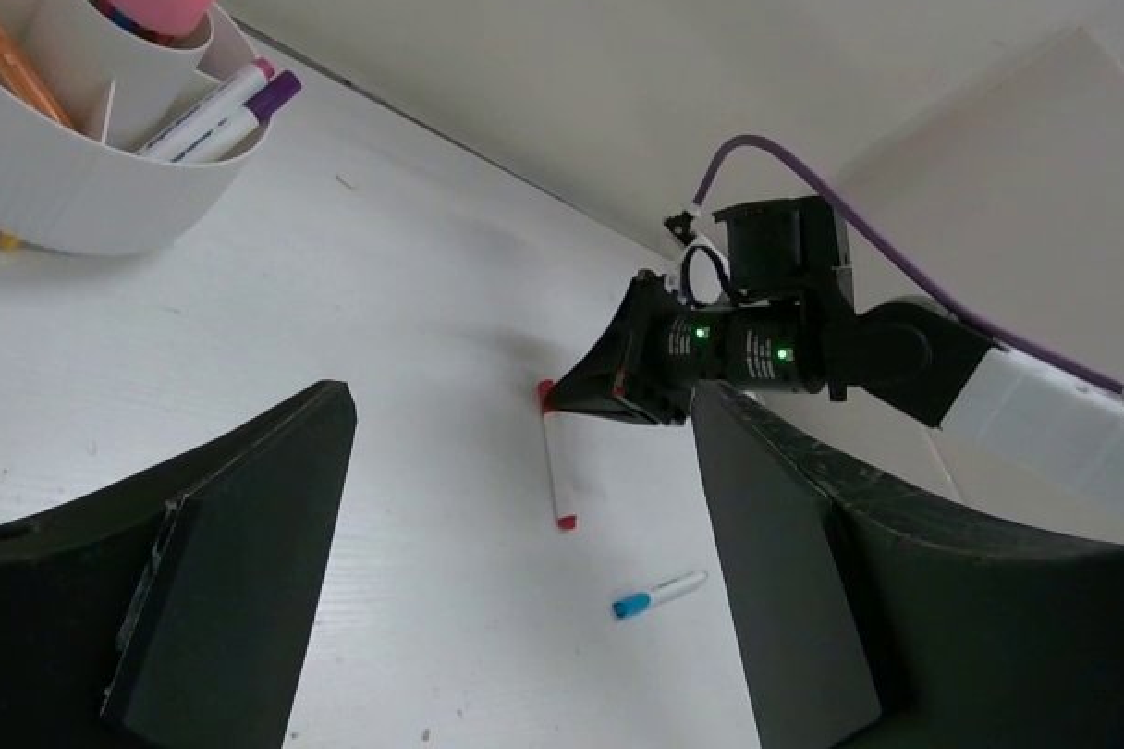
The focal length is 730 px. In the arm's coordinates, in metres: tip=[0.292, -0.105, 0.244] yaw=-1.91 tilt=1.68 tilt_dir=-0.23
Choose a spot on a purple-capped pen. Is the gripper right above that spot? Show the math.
Purple-capped pen: pixel (207, 148)
Going straight down, the gripper lands at: (95, 705)
Gap right in the picture ~ -0.074 m (as if seen from straight overhead; perspective puts the point's pixel right of the landing spot)
Gap up in the picture ~ 0.216 m
Picture right, in the arm's axes = (cos(yaw), sin(yaw)) = (cos(-1.91), sin(-1.91)) = (-0.333, -0.943)
Picture up, in the arm's axes = (-sin(yaw), cos(yaw)) = (0.943, -0.333)
Move = gap right * picture right + gap up * picture up = -0.074 * (-0.333, -0.943) + 0.216 * (0.943, -0.333) = (0.228, -0.002) m
Goal = tip + move = (0.292, -0.105) + (0.228, -0.002) = (0.520, -0.107) m
Length of the move = sqrt(0.228**2 + (-0.002)**2) = 0.228 m
Lined up (within 0.02 m)? 0.228 >= 0.02, so no
